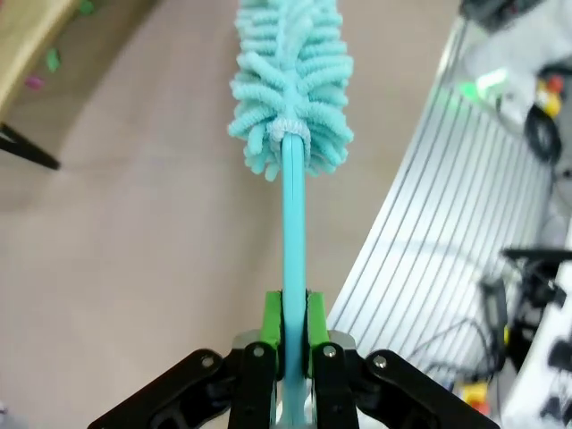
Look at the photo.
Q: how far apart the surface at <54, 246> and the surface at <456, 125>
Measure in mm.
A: 739
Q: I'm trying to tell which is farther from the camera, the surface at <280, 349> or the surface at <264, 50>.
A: surface at <264, 50>
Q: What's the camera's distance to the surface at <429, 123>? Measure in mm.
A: 590
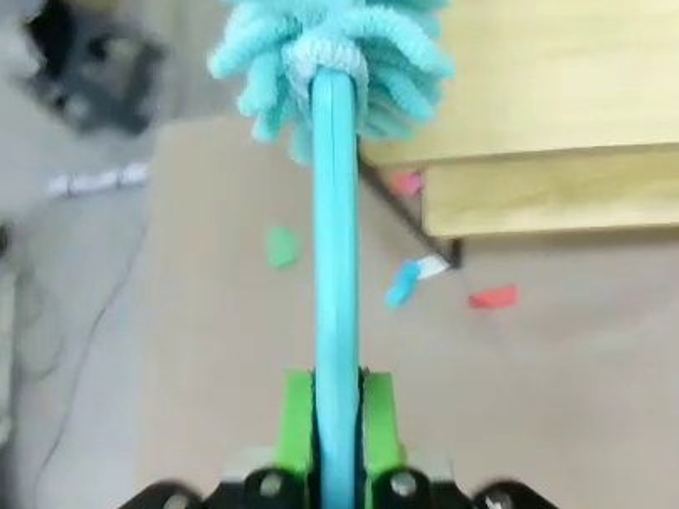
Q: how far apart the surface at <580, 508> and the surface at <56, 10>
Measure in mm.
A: 1774
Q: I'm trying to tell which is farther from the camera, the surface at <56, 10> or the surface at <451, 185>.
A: surface at <56, 10>
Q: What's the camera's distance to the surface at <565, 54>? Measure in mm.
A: 272
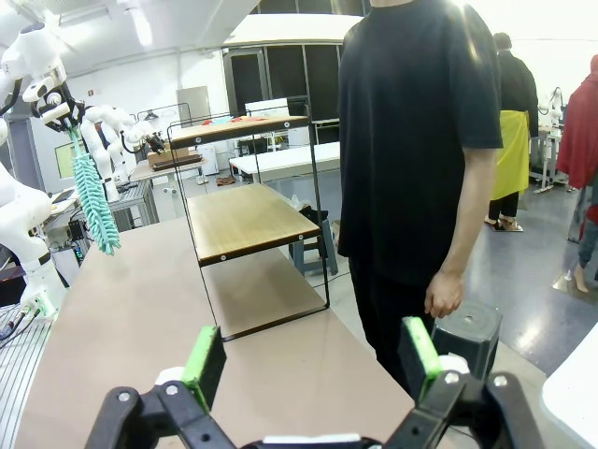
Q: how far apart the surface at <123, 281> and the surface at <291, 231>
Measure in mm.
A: 528
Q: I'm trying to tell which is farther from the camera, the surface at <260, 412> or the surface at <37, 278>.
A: surface at <37, 278>
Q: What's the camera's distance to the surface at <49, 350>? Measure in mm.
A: 535
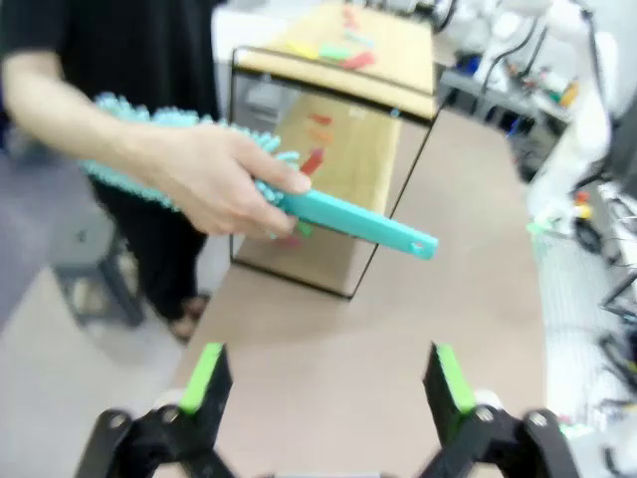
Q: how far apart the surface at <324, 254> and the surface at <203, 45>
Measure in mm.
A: 424
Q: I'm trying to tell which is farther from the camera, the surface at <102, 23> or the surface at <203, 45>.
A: surface at <203, 45>
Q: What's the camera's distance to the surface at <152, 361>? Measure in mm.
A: 1240
